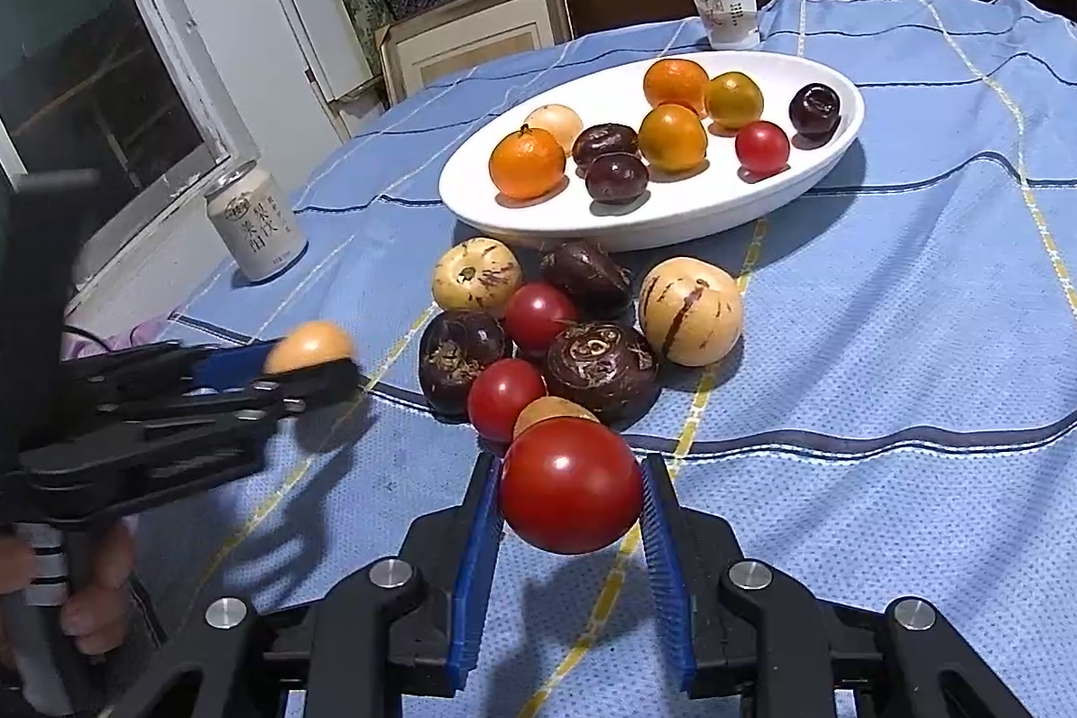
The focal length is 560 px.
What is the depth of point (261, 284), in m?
0.410
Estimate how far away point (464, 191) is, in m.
0.320
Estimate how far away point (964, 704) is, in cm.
4.6
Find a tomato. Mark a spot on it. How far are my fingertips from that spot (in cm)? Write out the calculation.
Where the fingertips would meet: at (577, 483), depth: about 12.9 cm
Tomato: at (571, 484), depth: about 10.6 cm
Ahead = object depth - fingertip depth = 10.6 - 12.9 = -2.3 cm
Right of the fingertips: about -0.1 cm
Down from the fingertips: about -0.6 cm
Straight-line distance = sqrt(ahead^2 + right^2 + down^2) = sqrt((-2.3)^2 + (-0.1)^2 + (-0.6)^2) = 2.4 cm
